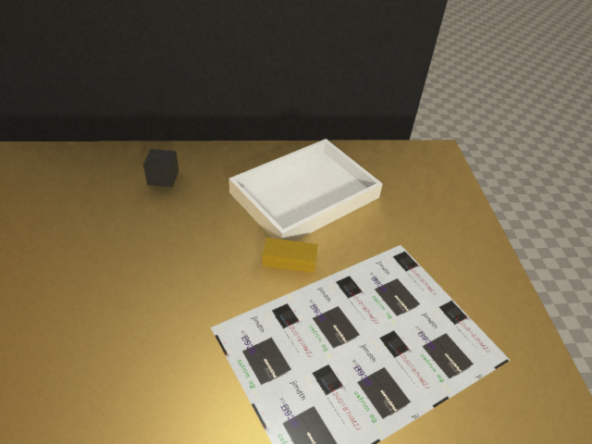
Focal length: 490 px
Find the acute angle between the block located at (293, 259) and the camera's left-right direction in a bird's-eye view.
7°
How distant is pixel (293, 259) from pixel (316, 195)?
15.2 cm
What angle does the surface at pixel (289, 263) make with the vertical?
1°
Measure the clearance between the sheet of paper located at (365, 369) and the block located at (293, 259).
1.4 cm
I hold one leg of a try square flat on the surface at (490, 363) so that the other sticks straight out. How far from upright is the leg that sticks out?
0°
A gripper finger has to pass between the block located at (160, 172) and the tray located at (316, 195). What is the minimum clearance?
9.0 cm
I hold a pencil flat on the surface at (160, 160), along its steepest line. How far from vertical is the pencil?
90°
